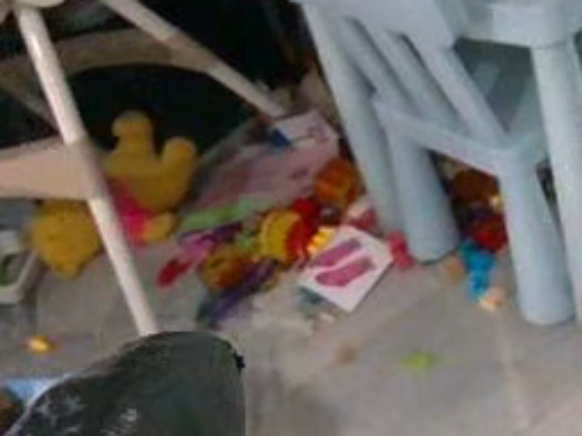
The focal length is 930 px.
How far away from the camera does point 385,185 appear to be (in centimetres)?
136.1

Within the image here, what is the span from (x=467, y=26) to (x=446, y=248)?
1.390ft

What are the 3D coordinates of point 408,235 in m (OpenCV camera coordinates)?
(0.170, 0.024, 1.343)

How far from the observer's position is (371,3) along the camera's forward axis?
39.17 inches

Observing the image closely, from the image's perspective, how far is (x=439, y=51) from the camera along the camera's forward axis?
0.956m

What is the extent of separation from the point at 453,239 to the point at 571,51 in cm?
44.0

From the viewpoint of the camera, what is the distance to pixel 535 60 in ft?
3.099

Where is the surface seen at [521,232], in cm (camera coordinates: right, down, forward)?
(27.6, 1.5, 109.1)

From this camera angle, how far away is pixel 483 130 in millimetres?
1039

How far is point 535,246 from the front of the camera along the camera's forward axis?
1.092 m

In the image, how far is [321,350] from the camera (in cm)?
132.6

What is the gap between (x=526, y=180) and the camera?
1048mm

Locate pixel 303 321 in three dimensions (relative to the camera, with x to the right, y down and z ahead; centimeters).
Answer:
(2.0, 15.4, 139.2)

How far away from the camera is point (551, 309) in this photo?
113.6 cm
